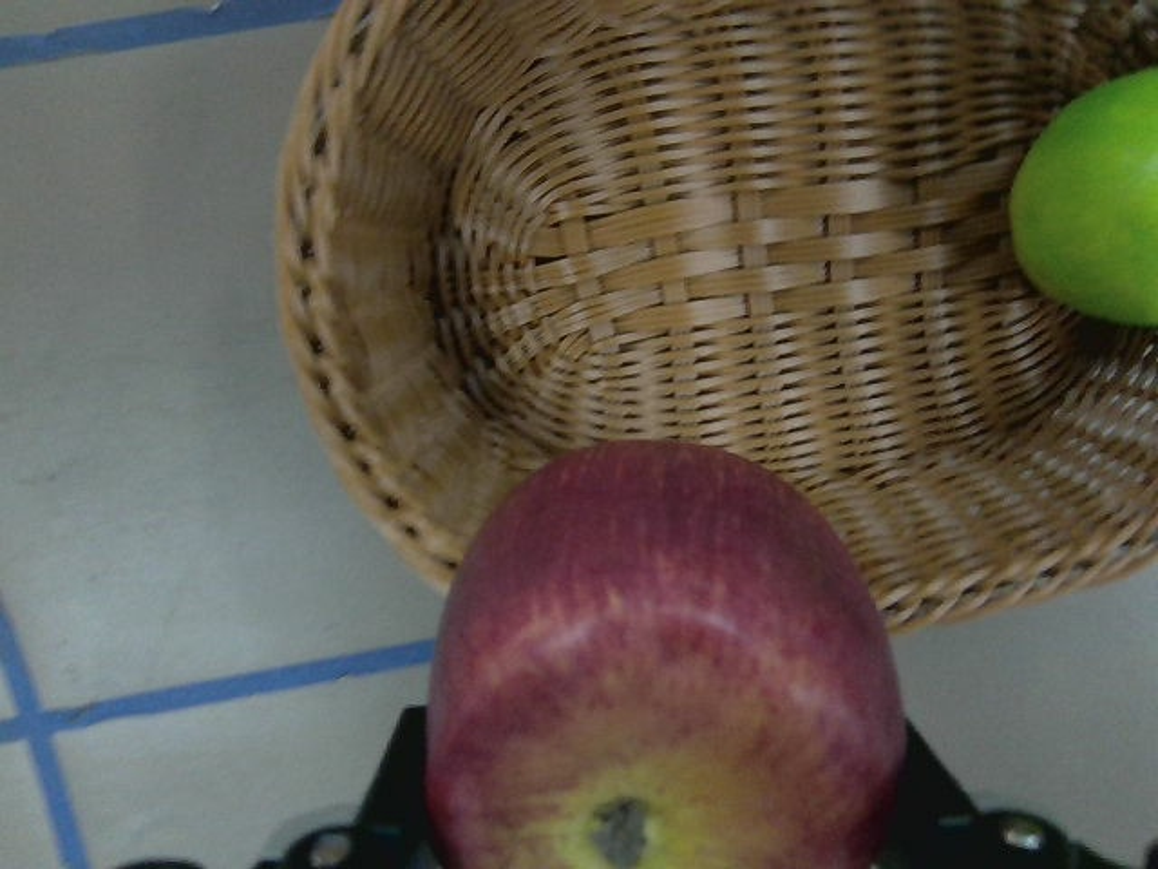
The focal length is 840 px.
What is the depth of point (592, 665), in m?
0.113
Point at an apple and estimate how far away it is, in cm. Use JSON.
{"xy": [664, 692], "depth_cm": 11.1}
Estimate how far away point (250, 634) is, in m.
0.325
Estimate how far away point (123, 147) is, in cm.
28.0
